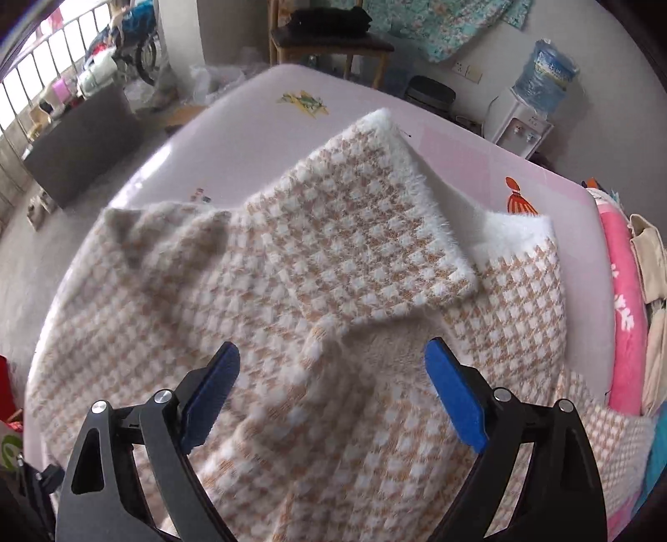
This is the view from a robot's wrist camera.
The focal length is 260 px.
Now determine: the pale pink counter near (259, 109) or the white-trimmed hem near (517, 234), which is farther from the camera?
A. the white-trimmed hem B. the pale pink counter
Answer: B. the pale pink counter
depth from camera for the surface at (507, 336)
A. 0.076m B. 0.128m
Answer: B. 0.128m
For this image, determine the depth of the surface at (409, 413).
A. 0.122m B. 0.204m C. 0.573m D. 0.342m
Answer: A. 0.122m
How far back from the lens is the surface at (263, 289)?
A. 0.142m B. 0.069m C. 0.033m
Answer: A. 0.142m
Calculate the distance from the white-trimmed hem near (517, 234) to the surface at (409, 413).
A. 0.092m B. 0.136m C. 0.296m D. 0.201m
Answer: B. 0.136m
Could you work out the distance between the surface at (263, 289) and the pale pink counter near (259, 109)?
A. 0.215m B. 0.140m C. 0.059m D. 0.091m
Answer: A. 0.215m
